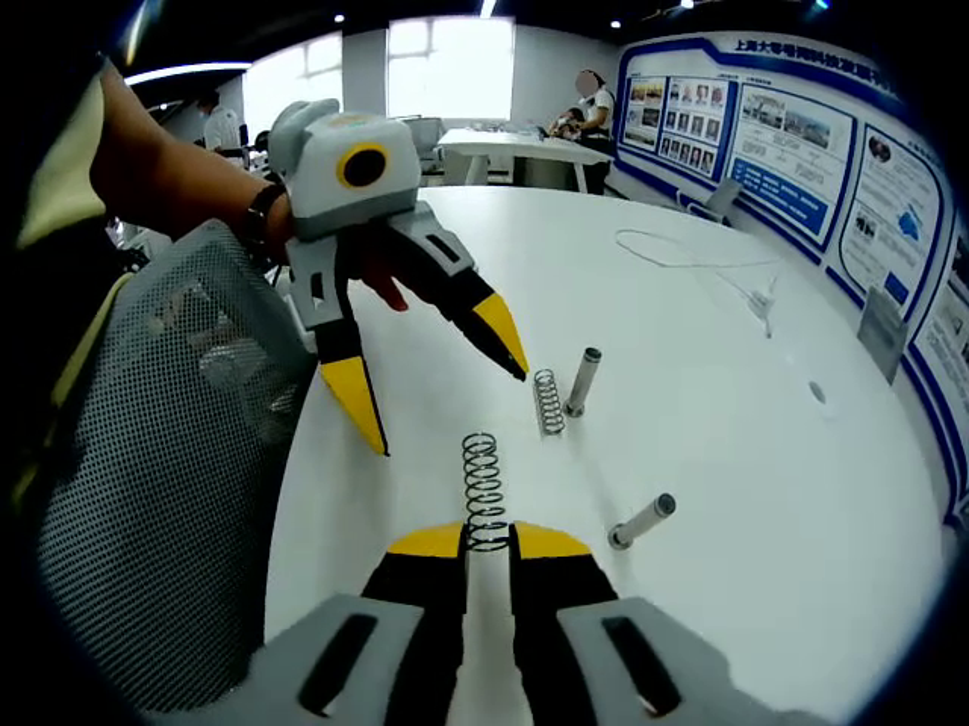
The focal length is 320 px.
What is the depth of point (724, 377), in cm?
26.9
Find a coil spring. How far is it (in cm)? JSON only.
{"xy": [479, 446], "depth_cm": 21.0}
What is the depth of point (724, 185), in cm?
166.3
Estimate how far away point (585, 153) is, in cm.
167.8
